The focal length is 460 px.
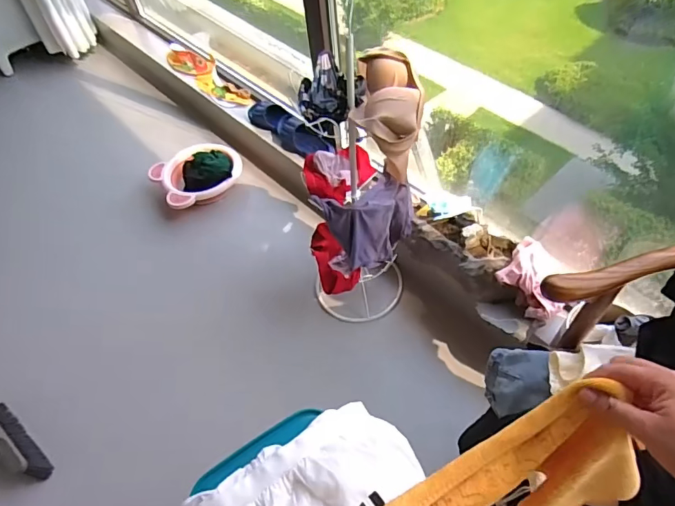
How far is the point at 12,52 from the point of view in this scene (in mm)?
2289

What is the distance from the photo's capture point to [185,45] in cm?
210.6

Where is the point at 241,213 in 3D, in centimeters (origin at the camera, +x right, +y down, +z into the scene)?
(-36.0, -15.0, 177.6)

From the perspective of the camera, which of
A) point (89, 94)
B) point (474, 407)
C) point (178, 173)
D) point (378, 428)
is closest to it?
point (378, 428)

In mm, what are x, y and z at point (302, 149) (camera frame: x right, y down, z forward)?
(-126, -379, 1709)

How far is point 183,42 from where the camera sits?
2.116m

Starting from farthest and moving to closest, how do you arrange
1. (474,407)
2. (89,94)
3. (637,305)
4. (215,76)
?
(89,94)
(215,76)
(474,407)
(637,305)

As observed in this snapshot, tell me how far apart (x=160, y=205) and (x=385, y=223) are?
102.2 cm

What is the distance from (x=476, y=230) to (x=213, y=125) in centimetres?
136.0

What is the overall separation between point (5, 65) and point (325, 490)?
254.7 cm

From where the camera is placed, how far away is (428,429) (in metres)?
1.347

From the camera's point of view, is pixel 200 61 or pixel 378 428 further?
pixel 200 61

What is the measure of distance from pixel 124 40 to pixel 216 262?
136.9 centimetres

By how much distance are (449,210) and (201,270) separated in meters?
1.008

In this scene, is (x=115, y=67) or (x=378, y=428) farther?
(x=115, y=67)

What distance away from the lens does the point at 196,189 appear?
1785 millimetres

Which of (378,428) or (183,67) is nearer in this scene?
(378,428)

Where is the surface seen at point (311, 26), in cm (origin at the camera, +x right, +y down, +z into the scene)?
(-7.4, -68.2, 139.6)

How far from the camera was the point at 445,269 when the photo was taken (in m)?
1.315

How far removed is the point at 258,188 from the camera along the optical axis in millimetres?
1788

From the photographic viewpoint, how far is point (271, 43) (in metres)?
1.999

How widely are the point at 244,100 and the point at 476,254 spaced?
1236 mm

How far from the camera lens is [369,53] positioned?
1067 mm
